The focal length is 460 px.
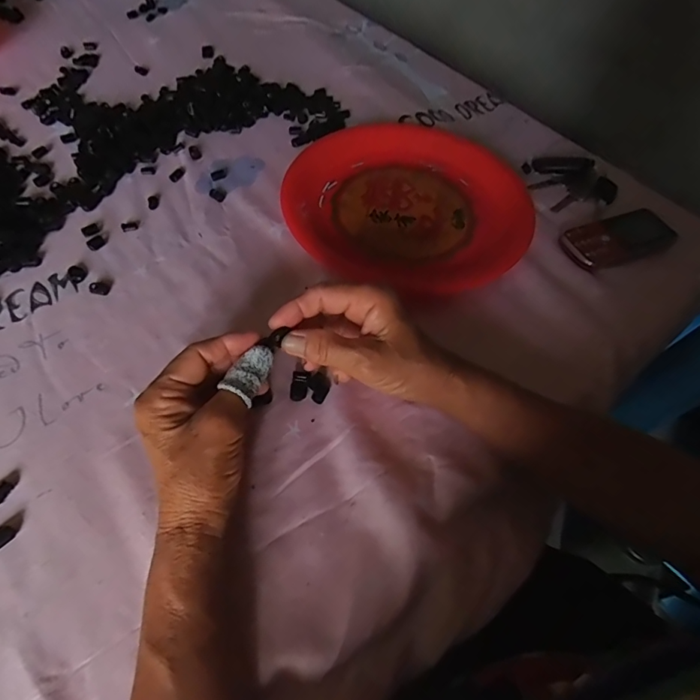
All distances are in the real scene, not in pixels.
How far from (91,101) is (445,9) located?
0.731 meters

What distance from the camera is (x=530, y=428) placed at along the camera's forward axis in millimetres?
322

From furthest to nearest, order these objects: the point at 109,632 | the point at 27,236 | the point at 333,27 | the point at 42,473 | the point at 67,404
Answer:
the point at 333,27 > the point at 27,236 > the point at 67,404 > the point at 42,473 > the point at 109,632

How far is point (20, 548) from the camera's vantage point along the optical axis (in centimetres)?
29.9

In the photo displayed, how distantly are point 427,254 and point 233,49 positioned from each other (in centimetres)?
46.6

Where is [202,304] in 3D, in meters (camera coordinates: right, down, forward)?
(-0.136, -0.042, 0.421)

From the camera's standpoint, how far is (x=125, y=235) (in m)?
0.459

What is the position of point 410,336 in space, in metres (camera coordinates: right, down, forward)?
(0.042, -0.009, 0.319)

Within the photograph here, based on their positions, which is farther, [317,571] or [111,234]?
[111,234]

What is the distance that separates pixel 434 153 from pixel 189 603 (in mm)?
516

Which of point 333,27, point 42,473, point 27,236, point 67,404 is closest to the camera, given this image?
point 42,473

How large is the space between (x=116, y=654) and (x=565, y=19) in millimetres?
1032

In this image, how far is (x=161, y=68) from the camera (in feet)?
2.064

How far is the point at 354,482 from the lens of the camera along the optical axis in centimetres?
33.2

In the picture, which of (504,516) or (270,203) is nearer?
(504,516)

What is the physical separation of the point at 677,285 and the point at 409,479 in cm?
36.3

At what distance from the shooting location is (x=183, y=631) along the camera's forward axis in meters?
0.238

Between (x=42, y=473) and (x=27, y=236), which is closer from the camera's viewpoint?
(x=42, y=473)

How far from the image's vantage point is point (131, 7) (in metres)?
0.726

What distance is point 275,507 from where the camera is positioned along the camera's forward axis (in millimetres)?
324

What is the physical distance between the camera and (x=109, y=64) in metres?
0.632

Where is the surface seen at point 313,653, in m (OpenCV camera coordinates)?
(-0.022, 0.184, 0.278)

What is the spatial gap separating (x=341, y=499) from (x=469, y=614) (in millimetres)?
112
